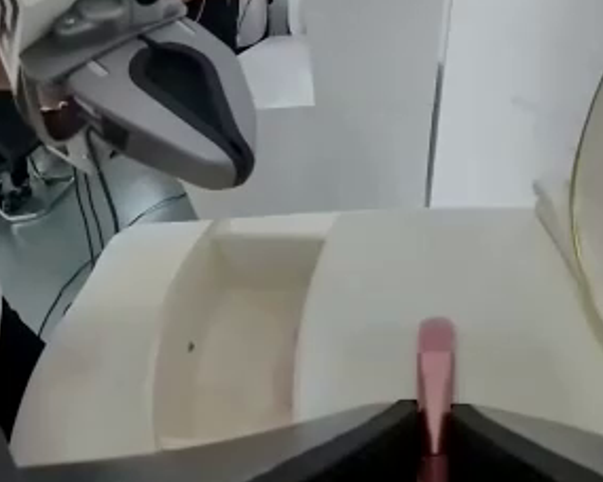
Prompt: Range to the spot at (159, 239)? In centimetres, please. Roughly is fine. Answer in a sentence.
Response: The camera is separated from the spot at (159, 239) by 37 centimetres.

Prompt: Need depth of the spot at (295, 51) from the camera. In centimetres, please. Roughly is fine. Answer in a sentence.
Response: Seen from the camera, the spot at (295, 51) lies at a depth of 119 centimetres.

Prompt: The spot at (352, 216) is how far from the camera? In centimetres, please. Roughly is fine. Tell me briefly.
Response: The spot at (352, 216) is at a depth of 19 centimetres.

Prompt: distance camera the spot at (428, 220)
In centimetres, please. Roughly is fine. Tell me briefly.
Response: The depth of the spot at (428, 220) is 18 centimetres.

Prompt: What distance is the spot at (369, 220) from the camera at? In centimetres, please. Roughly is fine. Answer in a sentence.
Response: In camera coordinates, the spot at (369, 220) has a depth of 19 centimetres.

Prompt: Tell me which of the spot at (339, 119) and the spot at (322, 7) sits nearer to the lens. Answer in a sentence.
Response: Of the spot at (322, 7) and the spot at (339, 119), the one nearer the lens is the spot at (322, 7).

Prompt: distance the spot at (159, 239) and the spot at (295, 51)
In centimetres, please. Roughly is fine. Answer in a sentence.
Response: Between the spot at (159, 239) and the spot at (295, 51), the distance is 110 centimetres.

